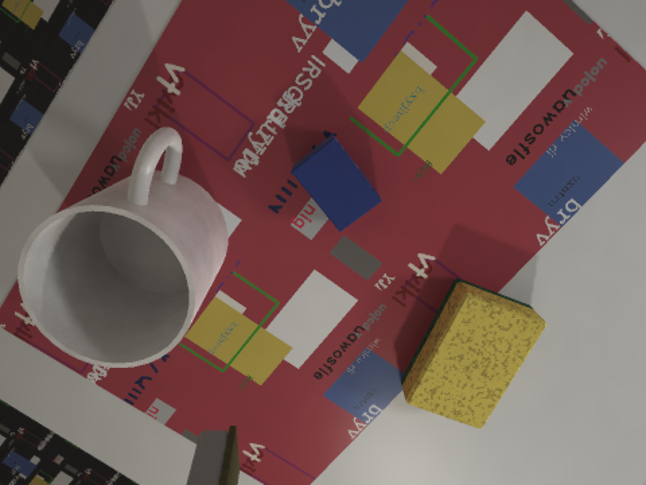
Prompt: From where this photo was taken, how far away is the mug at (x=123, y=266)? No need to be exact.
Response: approximately 33 centimeters

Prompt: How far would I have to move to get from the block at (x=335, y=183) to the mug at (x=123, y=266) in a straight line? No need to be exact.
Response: approximately 16 centimeters

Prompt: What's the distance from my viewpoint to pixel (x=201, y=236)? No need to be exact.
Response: approximately 27 centimeters

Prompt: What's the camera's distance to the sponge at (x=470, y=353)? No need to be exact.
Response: approximately 33 centimeters

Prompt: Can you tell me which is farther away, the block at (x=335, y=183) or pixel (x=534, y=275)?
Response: pixel (x=534, y=275)

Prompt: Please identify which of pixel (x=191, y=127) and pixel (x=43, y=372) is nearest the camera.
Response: pixel (x=191, y=127)

